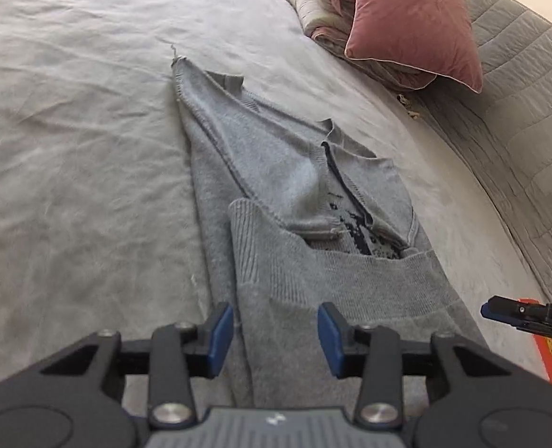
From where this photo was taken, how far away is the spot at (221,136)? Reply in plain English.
Depth: 296mm.
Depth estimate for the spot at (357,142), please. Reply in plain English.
546mm or so.
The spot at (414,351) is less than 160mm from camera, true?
yes
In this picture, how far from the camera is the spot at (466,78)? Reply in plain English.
Depth: 830mm.
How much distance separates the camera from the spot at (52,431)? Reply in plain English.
I'd say 46mm.
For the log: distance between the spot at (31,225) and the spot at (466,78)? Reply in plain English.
Close to 1029mm.
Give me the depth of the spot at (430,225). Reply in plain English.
Roughly 513mm.
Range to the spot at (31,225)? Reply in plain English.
Close to 156mm.
